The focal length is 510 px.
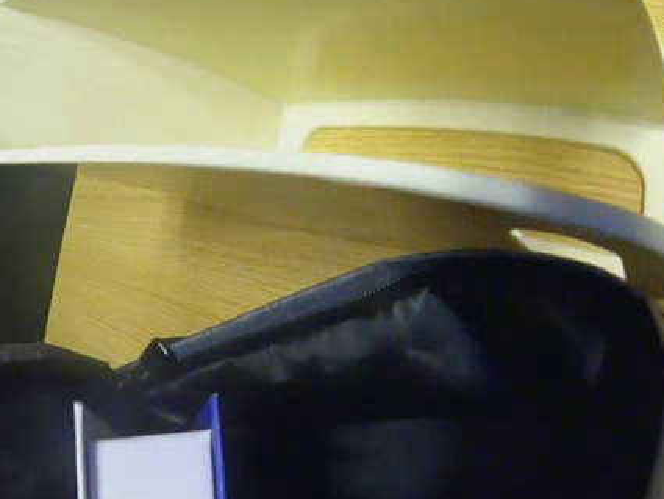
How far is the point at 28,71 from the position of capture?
6.63 inches

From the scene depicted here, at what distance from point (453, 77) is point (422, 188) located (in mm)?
166

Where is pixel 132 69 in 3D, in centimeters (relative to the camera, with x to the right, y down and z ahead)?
(-8.2, -9.9, 20.7)

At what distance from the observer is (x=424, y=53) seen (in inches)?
7.89

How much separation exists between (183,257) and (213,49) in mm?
177

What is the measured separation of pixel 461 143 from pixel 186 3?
0.435 ft

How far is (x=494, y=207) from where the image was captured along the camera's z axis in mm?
72

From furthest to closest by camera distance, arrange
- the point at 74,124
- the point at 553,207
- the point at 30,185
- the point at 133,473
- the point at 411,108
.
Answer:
the point at 30,185
the point at 411,108
the point at 74,124
the point at 133,473
the point at 553,207

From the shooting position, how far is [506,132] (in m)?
0.211

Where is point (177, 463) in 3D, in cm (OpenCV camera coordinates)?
(-3.2, 5.3, 9.6)

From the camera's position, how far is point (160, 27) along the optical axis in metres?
0.201

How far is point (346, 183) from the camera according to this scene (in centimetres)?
8.6

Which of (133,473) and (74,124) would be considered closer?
(133,473)

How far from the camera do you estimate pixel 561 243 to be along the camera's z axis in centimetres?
18.8

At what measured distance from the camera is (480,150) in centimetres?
21.8

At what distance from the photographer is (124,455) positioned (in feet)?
0.309

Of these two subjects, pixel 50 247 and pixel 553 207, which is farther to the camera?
pixel 50 247

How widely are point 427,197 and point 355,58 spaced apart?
0.531ft

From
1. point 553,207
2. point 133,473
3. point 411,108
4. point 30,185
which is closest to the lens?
point 553,207

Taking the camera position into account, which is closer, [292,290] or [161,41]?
[161,41]

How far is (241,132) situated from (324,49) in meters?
0.075

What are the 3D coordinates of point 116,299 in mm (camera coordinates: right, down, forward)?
(-180, 45, 390)

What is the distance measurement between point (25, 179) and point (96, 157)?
41.0cm
